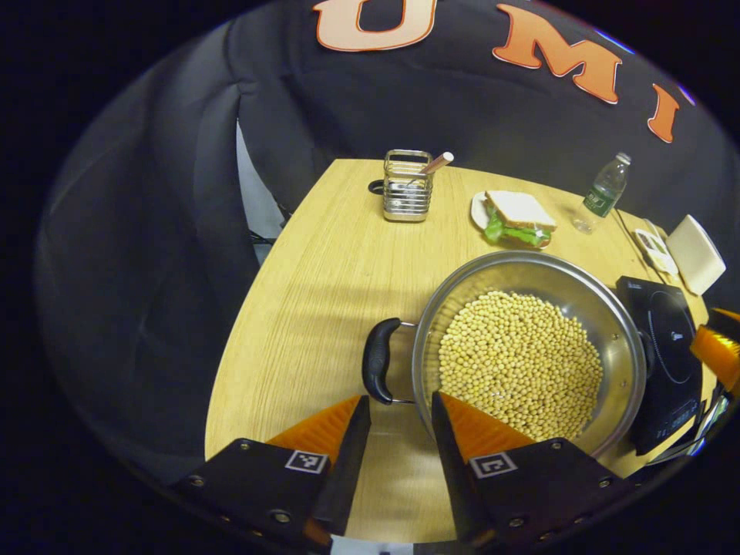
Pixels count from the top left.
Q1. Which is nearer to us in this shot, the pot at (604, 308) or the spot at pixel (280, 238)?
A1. the pot at (604, 308)

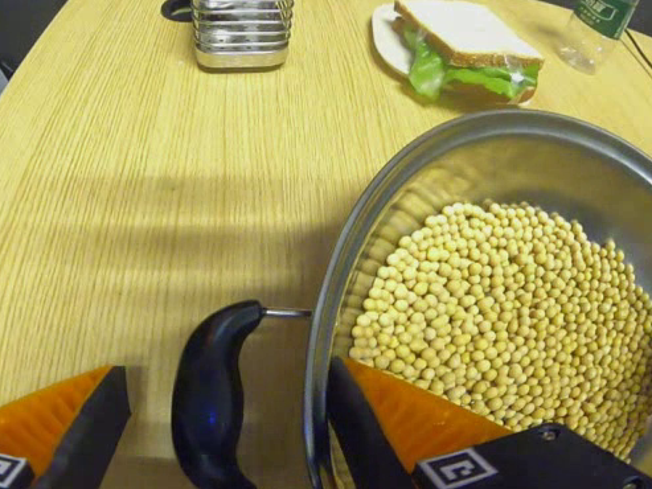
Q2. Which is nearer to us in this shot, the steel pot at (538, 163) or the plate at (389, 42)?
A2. the steel pot

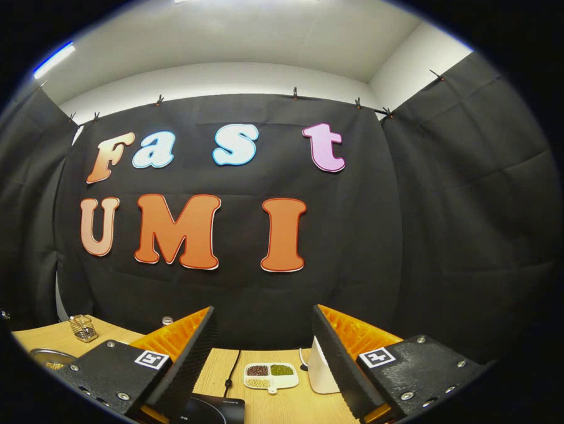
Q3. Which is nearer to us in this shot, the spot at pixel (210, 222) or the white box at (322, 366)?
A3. the white box at (322, 366)

